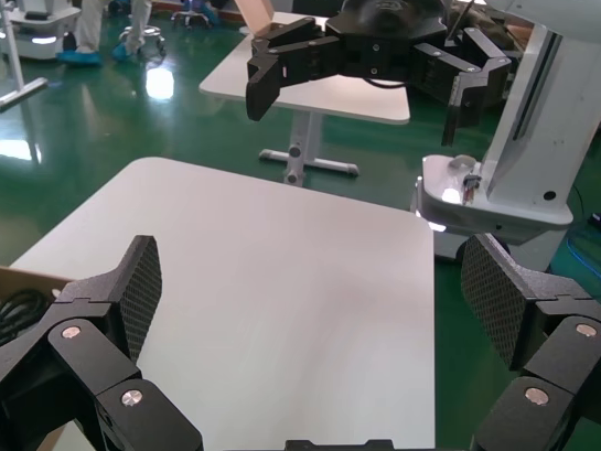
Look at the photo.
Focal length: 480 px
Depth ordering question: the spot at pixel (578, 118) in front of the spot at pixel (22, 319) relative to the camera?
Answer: no
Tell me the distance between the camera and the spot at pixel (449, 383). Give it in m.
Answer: approx. 1.63 m
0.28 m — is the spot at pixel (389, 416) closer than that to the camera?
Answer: no
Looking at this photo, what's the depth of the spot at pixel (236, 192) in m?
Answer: approx. 0.91 m
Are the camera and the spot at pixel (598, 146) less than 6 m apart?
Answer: yes
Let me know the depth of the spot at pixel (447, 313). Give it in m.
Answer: approx. 1.90 m
